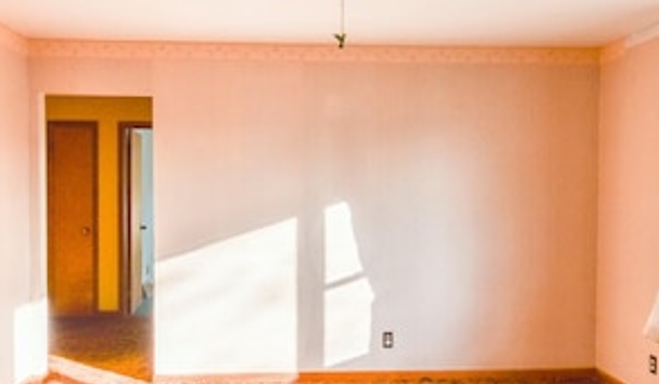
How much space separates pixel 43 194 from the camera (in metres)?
4.96

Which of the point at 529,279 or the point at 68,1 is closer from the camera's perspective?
the point at 68,1

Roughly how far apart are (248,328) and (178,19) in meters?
2.14

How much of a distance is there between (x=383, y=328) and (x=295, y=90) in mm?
1817

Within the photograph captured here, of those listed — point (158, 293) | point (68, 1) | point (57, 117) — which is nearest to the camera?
point (68, 1)

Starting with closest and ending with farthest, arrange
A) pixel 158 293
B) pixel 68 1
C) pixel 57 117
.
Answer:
pixel 68 1 < pixel 158 293 < pixel 57 117

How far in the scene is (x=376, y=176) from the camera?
5067mm

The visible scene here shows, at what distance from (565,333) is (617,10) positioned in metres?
2.29

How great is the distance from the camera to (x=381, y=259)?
5.04 m

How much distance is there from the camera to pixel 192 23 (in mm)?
4401

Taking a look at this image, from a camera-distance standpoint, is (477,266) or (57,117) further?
(57,117)

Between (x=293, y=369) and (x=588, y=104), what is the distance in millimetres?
2854

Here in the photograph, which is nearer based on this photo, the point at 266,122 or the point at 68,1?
the point at 68,1

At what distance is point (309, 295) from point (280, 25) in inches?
72.9

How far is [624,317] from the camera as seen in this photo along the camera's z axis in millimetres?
4792

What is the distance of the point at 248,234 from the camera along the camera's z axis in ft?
16.3

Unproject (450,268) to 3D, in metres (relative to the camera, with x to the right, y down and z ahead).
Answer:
(0.87, 0.56, 5.09)

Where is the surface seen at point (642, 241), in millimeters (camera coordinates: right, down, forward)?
(1992, 329, 4567)

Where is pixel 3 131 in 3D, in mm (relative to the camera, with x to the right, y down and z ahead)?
(-2077, -379, 4419)

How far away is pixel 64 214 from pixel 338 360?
12.1 ft

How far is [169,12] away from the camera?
4131 millimetres

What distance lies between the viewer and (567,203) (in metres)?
5.17

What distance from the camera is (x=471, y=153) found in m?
5.14
